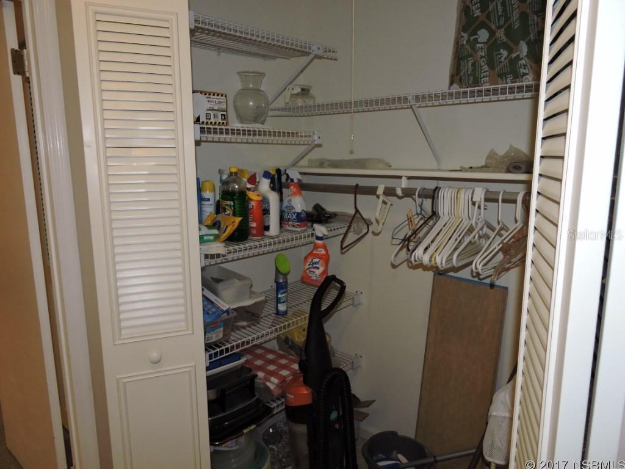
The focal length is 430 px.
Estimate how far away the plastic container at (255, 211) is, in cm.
186.3
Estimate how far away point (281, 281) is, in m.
1.954
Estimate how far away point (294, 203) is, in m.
1.974
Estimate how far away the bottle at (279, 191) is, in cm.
208.3
